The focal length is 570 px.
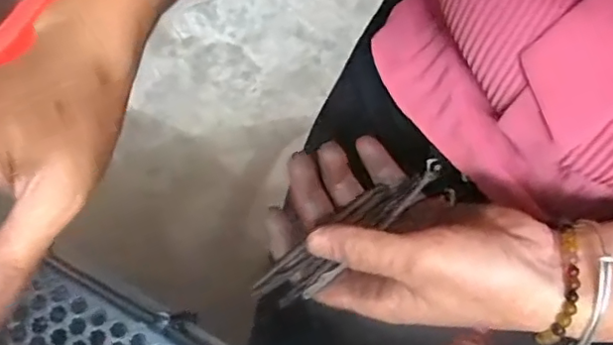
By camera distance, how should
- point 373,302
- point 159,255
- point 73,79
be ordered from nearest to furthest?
point 73,79, point 373,302, point 159,255

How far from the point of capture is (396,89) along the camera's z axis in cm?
38.3

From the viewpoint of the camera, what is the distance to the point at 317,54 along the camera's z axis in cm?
107.1

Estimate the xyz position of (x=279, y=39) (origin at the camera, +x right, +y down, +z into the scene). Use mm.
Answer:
(-52, -253, 1073)

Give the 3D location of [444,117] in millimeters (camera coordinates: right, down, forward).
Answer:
(90, -36, 368)

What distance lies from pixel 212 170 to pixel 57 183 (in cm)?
74.8

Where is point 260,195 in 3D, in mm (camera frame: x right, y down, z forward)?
(-78, 39, 955)

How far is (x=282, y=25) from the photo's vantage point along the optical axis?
1.080 meters

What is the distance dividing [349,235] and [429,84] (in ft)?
0.470

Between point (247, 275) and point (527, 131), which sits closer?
point (527, 131)

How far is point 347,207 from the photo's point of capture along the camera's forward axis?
0.999 feet

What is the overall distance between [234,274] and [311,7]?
534mm

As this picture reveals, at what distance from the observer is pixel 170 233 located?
0.901m

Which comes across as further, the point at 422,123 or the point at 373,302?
the point at 422,123

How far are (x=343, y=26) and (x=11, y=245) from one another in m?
0.940

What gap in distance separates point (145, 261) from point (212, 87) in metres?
0.346

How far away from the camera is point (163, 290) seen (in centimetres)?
85.0

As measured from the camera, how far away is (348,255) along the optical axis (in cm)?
27.1

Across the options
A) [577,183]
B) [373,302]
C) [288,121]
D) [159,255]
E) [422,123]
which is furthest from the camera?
[288,121]

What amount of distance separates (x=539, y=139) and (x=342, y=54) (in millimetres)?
817

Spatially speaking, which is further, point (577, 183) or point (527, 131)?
point (577, 183)

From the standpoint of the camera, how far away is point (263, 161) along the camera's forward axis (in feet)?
3.213

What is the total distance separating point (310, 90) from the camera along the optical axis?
1033 mm
